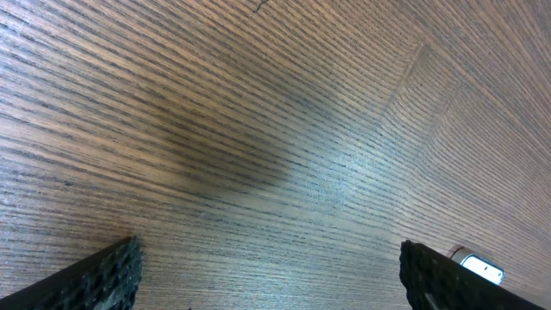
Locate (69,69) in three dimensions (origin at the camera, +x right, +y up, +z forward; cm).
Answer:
(-5.6, 2.3, 7.6)

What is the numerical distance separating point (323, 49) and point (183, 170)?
0.068 m

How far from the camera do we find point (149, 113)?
0.287ft

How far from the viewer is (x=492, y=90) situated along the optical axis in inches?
6.22

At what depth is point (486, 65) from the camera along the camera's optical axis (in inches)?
5.88

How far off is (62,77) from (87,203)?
1.52 inches

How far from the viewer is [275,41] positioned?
0.097m

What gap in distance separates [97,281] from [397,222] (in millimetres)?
143

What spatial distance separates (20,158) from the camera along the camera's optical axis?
7.7cm

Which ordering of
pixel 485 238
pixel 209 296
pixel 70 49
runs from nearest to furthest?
pixel 70 49
pixel 209 296
pixel 485 238

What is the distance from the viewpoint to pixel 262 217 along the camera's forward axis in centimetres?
11.8

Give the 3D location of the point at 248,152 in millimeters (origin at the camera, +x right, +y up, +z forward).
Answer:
(-10, 1, 106)

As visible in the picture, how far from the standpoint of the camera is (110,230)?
9.3 cm

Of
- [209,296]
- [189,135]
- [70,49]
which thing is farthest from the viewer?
[209,296]

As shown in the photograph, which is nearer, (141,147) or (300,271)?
(141,147)

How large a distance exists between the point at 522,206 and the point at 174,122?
0.268 m

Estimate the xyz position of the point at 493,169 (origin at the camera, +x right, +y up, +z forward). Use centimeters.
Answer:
(14.5, -0.9, 18.5)

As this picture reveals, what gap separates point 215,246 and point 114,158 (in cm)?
5.1

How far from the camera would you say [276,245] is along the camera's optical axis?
0.413 feet

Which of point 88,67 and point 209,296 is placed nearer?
point 88,67

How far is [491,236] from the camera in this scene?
0.214 metres

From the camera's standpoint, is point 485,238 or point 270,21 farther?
point 485,238

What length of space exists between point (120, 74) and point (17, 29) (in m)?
0.024
